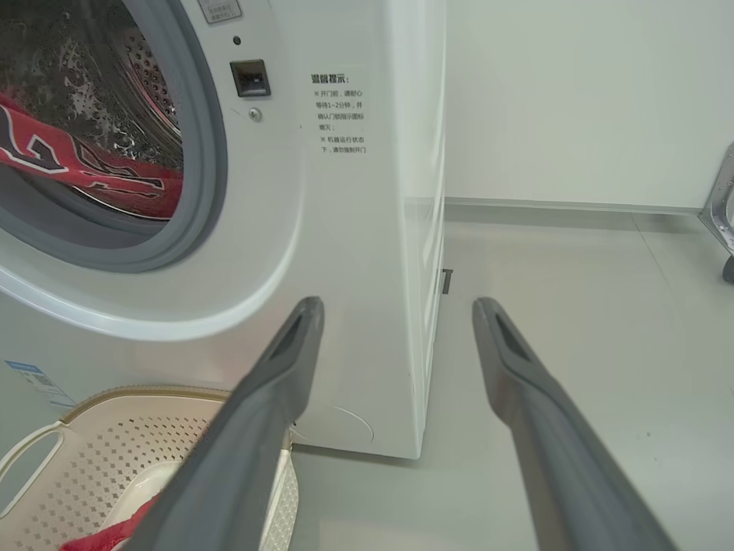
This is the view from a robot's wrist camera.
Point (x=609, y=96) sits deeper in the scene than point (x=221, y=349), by twenty-nine centimetres.
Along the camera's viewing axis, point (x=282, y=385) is seven centimetres out.
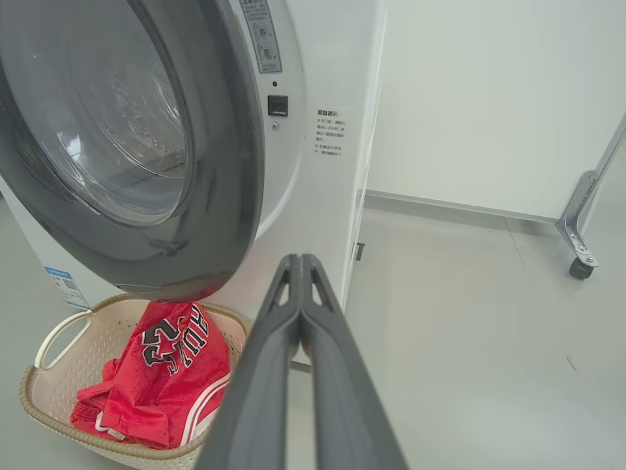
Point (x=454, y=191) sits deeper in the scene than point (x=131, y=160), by fifty-two centimetres.
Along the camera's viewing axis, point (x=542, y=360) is sixty-four centimetres out.
